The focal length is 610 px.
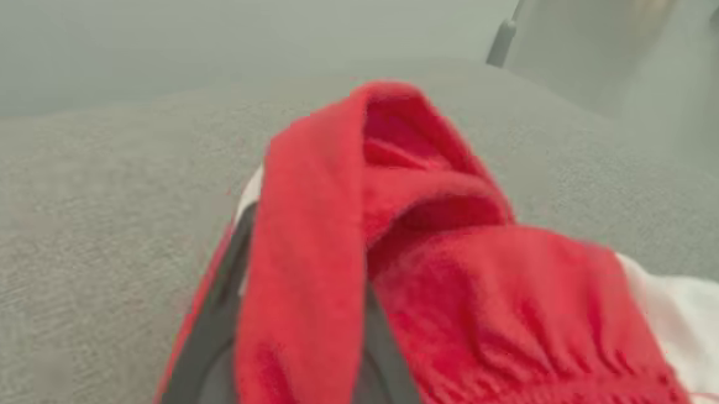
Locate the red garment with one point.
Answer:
(554, 353)

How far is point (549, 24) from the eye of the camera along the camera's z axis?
2.25 m

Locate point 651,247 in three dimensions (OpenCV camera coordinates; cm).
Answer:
(16.8, 2.6, 37.5)

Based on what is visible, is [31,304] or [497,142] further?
[497,142]

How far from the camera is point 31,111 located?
62.4 centimetres

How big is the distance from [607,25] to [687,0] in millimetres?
880

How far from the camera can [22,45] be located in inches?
22.61

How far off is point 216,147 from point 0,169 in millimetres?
114

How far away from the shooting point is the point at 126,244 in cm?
24.9

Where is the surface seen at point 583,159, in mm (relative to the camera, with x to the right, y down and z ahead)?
(157, -31, 448)

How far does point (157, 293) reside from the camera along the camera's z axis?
0.762 feet

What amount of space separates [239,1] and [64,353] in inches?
23.99

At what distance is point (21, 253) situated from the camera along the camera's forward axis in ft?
0.75

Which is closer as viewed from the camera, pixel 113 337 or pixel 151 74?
pixel 113 337

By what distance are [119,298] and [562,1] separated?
2.58m

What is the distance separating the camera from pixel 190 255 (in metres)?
0.26

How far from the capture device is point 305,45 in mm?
843
